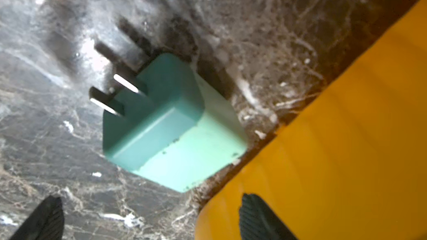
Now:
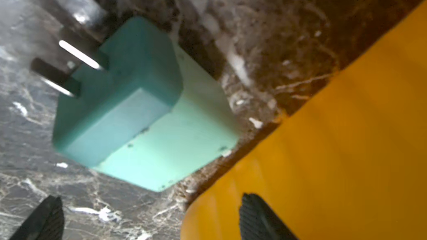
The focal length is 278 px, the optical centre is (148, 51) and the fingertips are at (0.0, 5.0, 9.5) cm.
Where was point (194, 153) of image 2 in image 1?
[212, 160]
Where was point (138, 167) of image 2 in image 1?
[169, 171]
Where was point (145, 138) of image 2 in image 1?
[176, 147]
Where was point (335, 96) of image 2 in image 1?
[325, 111]
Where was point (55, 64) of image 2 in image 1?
[102, 90]
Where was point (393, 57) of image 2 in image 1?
[367, 75]
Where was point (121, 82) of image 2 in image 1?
[160, 103]
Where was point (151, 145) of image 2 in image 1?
[180, 152]
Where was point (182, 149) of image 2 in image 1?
[202, 156]
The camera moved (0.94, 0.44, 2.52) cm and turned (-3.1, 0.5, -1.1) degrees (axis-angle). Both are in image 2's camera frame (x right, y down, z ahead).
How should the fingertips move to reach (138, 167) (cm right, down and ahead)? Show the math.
Match in image 1: (169, 171)
Lens distortion: small
Without the rotation = (169, 171) rotated by (3.1, -0.5, 1.1) degrees = (164, 154)
Parallax in x = 164 − 138 = 26 px
Pixels from centre = 164 − 148 = 16 px
Depth = (focal length × move right − pixels from centre × move ahead) ÷ parallax = (278 × 0.94 − 16 × 2.52) ÷ 26 = (261.32 − 40.32) ÷ 26 = 221 ÷ 26 = 8.5 cm
Right of the camera ≈ -0.3 cm
Down from the camera ≈ 3.3 cm
Offset = (right, down, depth) − fingertips = (-0.3, 3.3, 8.5) − (0.0, 5.0, 9.5) = (-0.3, -1.7, -1.0) cm
Is that point where the fingertips would close? no
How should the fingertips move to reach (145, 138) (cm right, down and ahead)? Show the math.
Match in image 1: (176, 147)
Lens distortion: small
Without the rotation = (176, 147) rotated by (3.1, -0.5, 1.1) degrees = (171, 131)
Parallax in x = 171 − 145 = 26 px
Pixels from centre = 171 − 148 = 23 px
Depth = (focal length × move right − pixels from centre × move ahead) ÷ parallax = (278 × 0.94 − 23 × 2.52) ÷ 26 = (261.32 − 57.96) ÷ 26 = 203.36 ÷ 26 = 7.8 cm
Right of the camera = (x − centre x) × depth ÷ focal length = (145 − 148) × 7.8 ÷ 278 = -0.1 cm
Down from the camera = (y − centre y) × depth ÷ focal length = (138 − 51) × 7.8 ÷ 278 = 2.4 cm
Offset = (right, down, depth) − fingertips = (-0.1, 2.4, 7.8) − (0.0, 5.0, 9.5) = (-0.1, -2.6, -1.7) cm
Is that point where the fingertips would close? no
